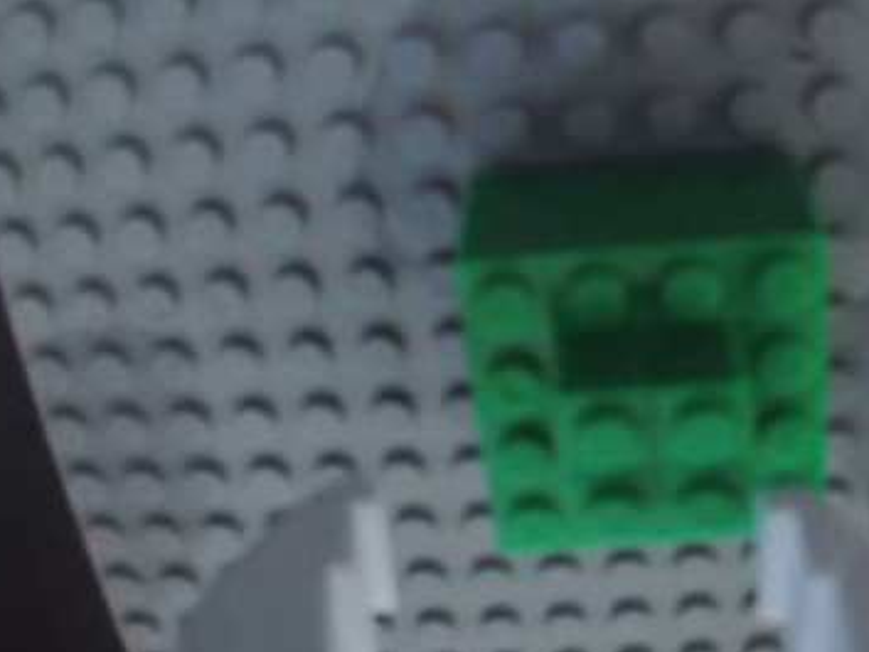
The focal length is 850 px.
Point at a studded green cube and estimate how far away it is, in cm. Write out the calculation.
Pixel: (643, 298)
Edges: (471, 362), (825, 341)
Size in the image = √((825 - 471)² + (362 - 341)²) = 355 px
Actual size ≈ 6.2 cm
Distance from the camera = focal length · actual size / size in the image = 850 · 6.2 / 355 = 14.8 cm
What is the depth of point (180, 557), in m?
0.205
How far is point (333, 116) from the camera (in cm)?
16.2
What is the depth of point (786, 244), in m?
0.141
